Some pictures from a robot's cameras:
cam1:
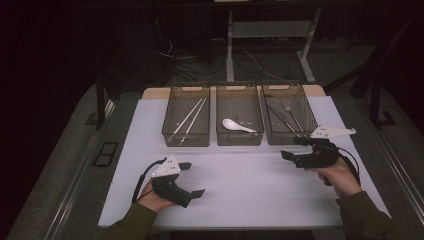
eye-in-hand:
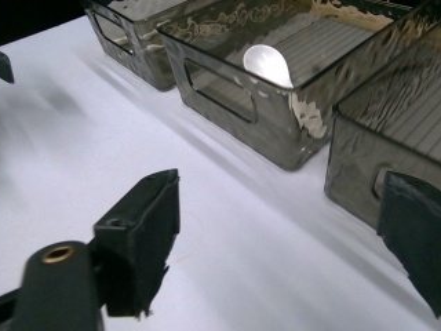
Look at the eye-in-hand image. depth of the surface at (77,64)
15.8 inches

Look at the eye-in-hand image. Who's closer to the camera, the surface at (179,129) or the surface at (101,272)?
the surface at (101,272)

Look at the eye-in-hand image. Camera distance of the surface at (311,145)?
8.6 inches

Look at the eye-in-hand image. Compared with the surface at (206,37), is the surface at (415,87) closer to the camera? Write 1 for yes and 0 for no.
1

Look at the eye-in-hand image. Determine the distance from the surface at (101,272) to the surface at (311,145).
7.1 inches

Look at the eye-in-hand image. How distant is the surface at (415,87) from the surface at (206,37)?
8.1 inches

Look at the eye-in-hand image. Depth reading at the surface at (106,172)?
10.3 inches

